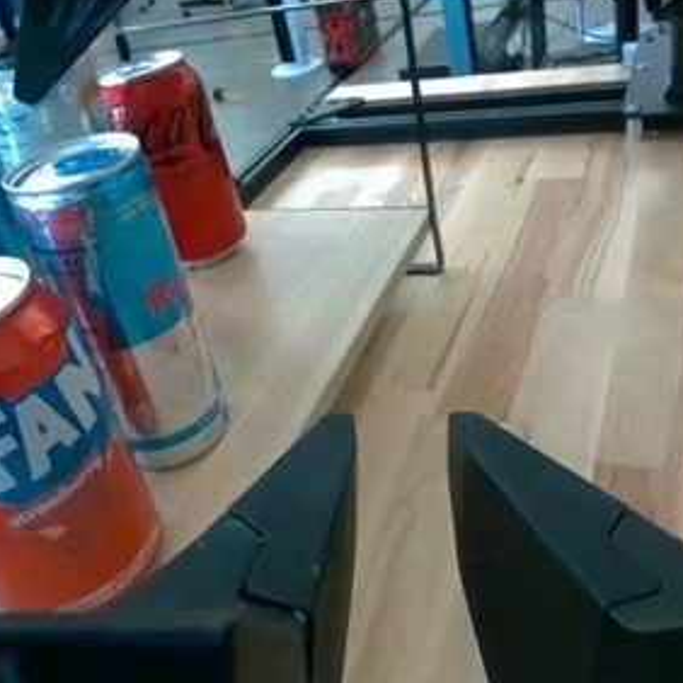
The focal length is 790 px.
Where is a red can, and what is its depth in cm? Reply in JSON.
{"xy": [153, 90], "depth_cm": 44.1}
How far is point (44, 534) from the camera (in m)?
0.244
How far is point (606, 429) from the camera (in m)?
0.368
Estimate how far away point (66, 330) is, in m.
0.241
